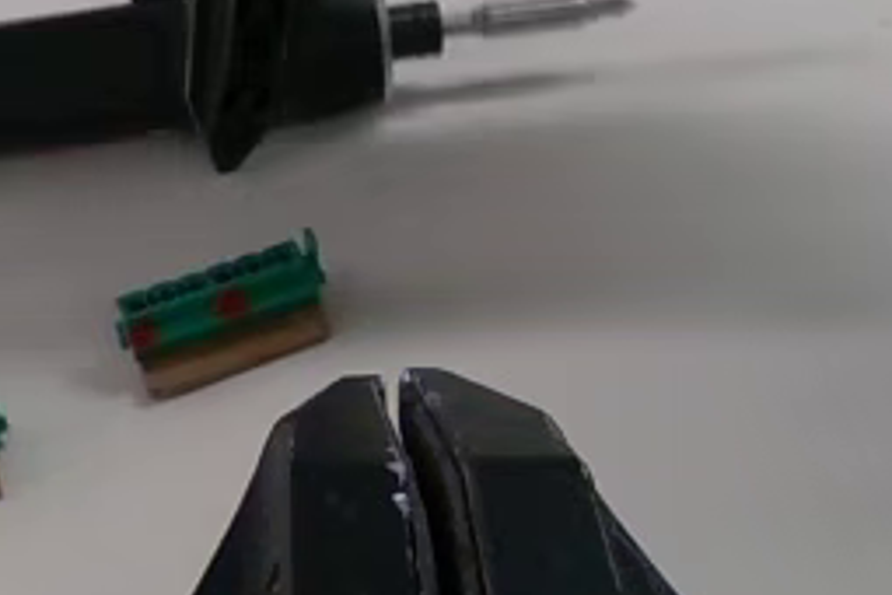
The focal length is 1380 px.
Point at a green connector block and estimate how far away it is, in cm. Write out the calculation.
Location: (278, 278)
Opposite edges: (117, 335), (319, 265)
Size in the image = sqrt((319 - 117)^2 + (335 - 265)^2) = 214 px
Physical size: about 4.8 cm
Distance from the camera = focal length * physical size / size in the image = 1380 * 4.8 / 214 = 31.0 cm
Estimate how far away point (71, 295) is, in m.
0.34
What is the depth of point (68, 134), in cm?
37.6
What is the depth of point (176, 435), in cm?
30.5
